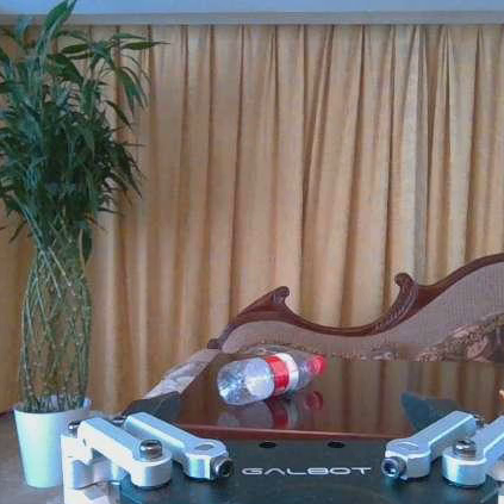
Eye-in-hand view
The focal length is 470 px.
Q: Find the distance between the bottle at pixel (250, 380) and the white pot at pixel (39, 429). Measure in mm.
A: ~1710 mm
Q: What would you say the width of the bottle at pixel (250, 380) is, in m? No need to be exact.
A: ~0.06 m
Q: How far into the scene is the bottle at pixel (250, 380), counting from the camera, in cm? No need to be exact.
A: ~67 cm
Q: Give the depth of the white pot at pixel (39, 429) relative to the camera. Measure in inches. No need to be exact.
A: ~79 in
